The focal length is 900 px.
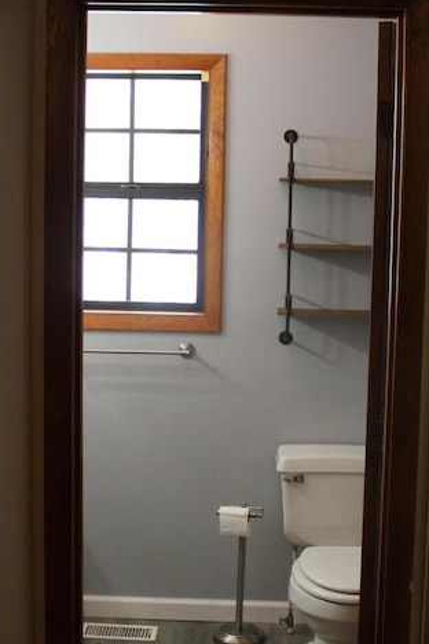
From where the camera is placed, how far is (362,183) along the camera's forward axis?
11.2 ft

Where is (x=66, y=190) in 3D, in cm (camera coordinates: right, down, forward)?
(-33, -29, 202)

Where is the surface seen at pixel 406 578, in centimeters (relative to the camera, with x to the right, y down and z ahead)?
(44, 59, 208)

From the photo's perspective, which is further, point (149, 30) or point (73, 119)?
point (149, 30)

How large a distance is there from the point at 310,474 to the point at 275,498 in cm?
26

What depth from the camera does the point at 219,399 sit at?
354 centimetres

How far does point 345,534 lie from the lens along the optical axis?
3394mm

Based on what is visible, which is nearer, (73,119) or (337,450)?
(73,119)

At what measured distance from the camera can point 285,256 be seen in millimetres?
3473

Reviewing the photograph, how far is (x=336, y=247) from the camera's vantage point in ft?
11.2

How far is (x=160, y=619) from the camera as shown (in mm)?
3678

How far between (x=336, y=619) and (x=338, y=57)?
80.0 inches

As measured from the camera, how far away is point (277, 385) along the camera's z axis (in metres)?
3.52

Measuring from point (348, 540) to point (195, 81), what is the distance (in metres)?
1.84

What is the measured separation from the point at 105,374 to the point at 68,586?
1.51 metres

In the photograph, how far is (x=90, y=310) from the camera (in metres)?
3.57

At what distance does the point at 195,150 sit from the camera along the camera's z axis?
11.6 feet

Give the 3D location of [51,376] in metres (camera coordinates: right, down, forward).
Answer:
(-0.37, 0.12, 2.05)

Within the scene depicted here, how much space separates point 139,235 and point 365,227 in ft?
2.91

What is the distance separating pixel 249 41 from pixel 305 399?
1389 millimetres

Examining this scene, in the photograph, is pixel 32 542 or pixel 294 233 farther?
pixel 294 233
